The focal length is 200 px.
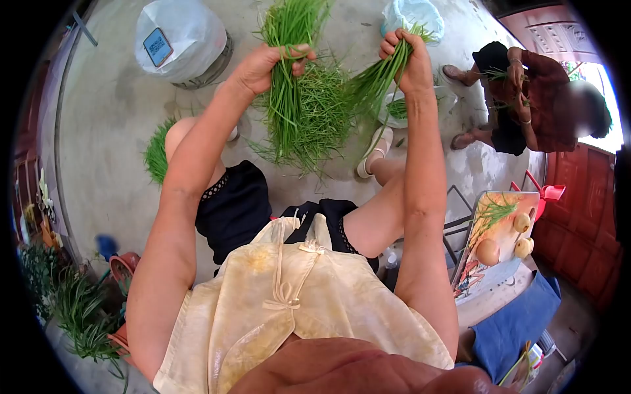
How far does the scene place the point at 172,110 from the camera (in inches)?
25.83

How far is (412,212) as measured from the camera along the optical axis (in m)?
0.35

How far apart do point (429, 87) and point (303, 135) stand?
0.57m

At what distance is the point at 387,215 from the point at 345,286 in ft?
0.71

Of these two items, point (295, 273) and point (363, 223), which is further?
point (363, 223)

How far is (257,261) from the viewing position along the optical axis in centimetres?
27.6

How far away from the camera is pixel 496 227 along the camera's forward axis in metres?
0.42

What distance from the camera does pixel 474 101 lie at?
2.713 ft

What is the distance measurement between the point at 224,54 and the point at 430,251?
88.8cm

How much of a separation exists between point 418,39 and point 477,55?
723 millimetres

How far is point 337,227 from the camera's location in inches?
19.67

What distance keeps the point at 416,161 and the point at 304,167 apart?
55.7 centimetres

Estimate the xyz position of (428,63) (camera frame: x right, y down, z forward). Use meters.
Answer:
(0.169, -0.200, 0.230)

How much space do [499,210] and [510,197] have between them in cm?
6.8

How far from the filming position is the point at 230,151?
76.1cm

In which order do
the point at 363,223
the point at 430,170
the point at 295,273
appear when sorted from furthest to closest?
the point at 363,223 > the point at 430,170 > the point at 295,273

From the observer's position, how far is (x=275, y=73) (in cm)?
27.1

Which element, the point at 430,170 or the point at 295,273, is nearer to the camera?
the point at 295,273

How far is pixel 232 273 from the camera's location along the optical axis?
0.688ft

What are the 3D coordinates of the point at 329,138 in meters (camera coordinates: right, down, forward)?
(0.046, -0.222, 0.799)

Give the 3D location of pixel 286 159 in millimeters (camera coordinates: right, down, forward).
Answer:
(-130, -135, 812)

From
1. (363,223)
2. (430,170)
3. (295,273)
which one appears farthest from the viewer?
(363,223)
